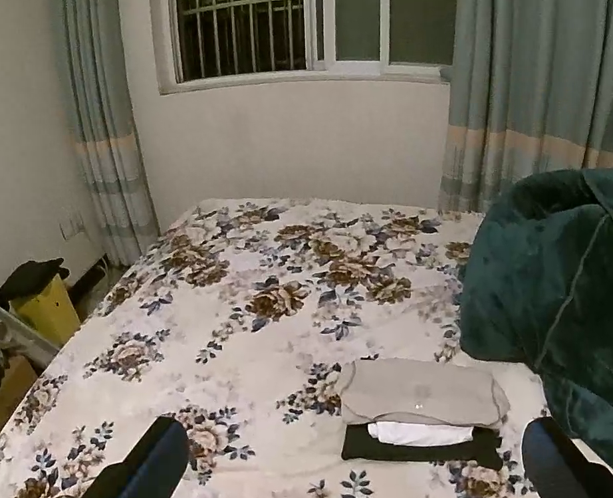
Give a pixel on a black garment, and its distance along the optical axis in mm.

<421, 449>, 681 mm

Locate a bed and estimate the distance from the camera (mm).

<231, 326>, 1061 mm

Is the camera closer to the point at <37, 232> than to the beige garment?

No

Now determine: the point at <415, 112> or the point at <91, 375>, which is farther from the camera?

The point at <415, 112>

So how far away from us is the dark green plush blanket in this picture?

750 mm

